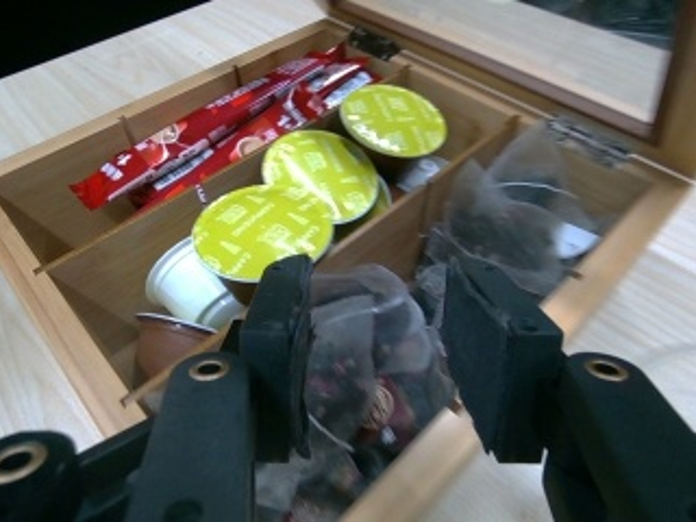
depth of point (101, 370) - 14.6 centimeters
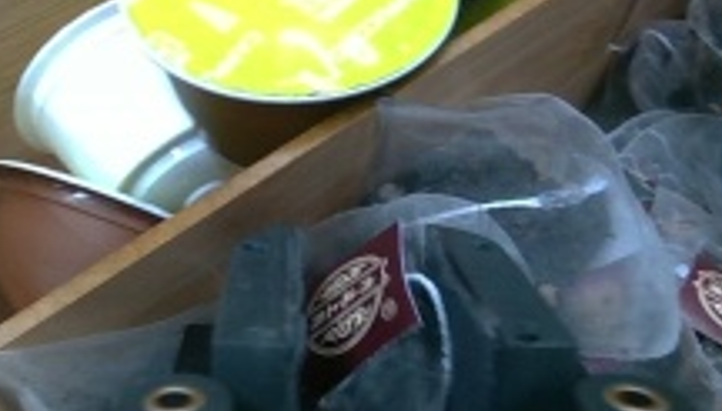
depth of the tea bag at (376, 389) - 8.1 centimeters
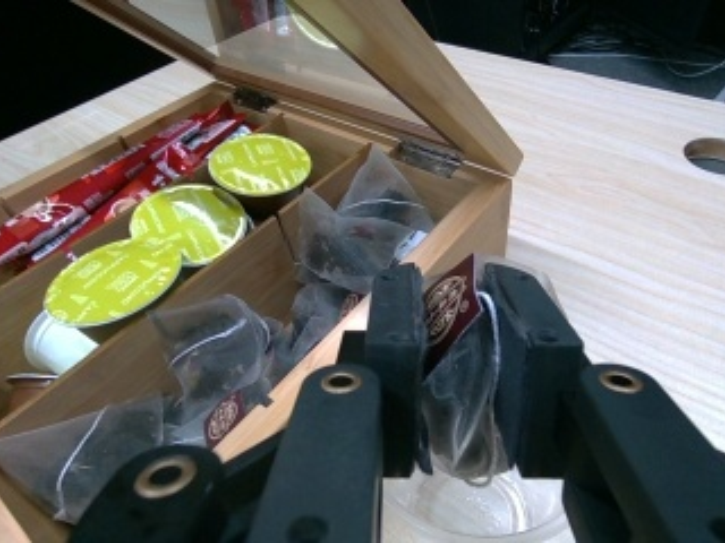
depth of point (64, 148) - 46.3 centimeters
